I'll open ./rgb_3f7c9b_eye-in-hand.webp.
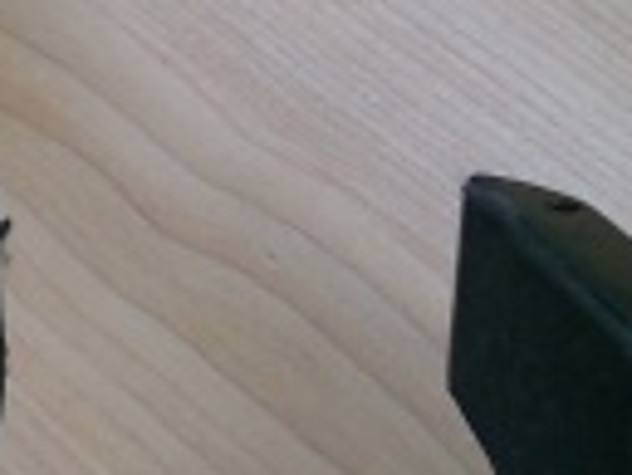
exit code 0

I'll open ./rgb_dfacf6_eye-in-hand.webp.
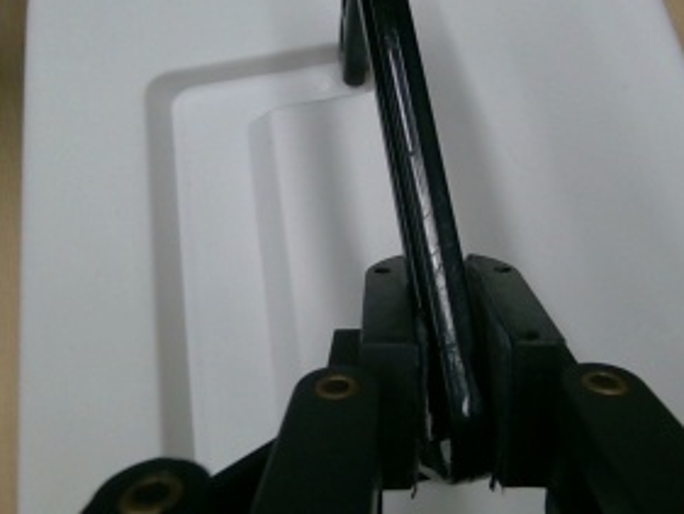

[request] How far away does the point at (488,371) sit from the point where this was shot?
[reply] 81 millimetres
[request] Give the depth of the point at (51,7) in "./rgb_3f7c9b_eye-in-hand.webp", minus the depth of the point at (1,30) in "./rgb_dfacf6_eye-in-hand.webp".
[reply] -108 millimetres
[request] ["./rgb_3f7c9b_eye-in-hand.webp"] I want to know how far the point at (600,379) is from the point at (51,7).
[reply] 181 millimetres
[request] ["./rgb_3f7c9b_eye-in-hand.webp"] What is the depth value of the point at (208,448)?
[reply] 212 millimetres
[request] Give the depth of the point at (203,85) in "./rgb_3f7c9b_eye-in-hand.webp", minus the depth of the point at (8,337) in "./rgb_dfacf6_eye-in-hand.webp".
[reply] -58 millimetres
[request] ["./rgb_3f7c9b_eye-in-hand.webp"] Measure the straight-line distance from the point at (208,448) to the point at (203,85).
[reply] 77 millimetres
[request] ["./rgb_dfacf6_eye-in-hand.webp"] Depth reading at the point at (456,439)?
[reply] 80 millimetres
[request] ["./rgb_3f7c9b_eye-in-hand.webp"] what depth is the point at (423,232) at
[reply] 225 millimetres
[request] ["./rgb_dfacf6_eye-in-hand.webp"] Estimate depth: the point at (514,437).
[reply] 75 millimetres
